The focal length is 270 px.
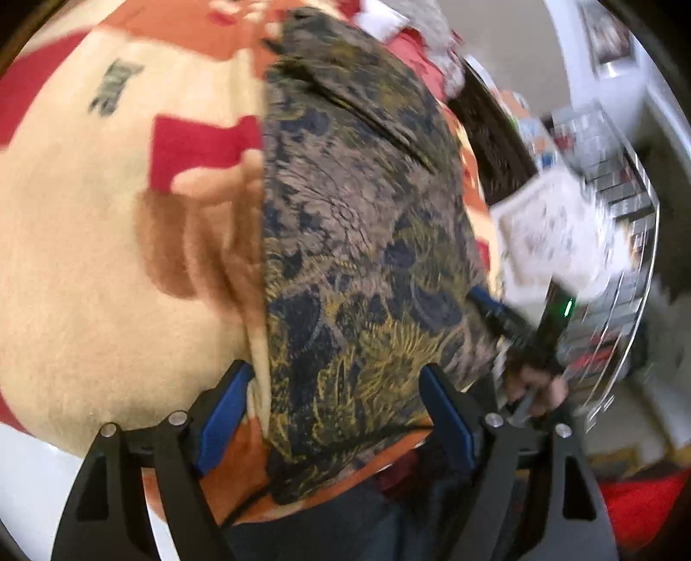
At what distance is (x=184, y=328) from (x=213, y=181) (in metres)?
0.079

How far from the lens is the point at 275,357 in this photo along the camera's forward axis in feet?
0.377

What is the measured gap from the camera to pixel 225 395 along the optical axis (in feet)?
0.281

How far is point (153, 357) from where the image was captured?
0.080m

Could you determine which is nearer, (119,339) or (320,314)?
(119,339)

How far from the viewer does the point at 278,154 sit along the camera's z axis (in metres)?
0.159

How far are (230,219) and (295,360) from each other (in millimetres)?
78

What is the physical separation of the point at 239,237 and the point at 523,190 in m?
1.059

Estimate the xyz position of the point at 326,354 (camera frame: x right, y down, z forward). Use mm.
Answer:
(-5, 33, 141)

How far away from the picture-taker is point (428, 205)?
310mm

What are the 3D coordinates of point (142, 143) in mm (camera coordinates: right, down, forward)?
(-99, -77, 93)

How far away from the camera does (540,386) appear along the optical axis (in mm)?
268

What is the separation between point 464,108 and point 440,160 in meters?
1.261

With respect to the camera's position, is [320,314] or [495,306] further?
[495,306]

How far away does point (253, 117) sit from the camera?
14.9 centimetres

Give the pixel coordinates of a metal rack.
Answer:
(622, 224)

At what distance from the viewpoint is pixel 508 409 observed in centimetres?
31.3

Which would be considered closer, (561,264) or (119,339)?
(119,339)
